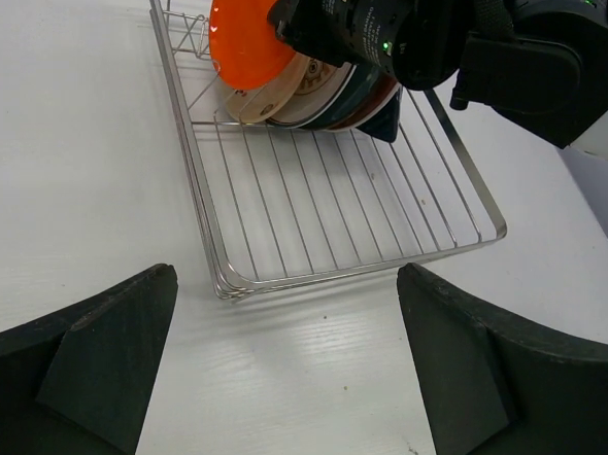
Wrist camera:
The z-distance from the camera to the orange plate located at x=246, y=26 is 39 cm.
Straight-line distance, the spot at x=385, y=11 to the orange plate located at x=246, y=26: 21 cm.
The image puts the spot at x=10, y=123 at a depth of 37 cm.
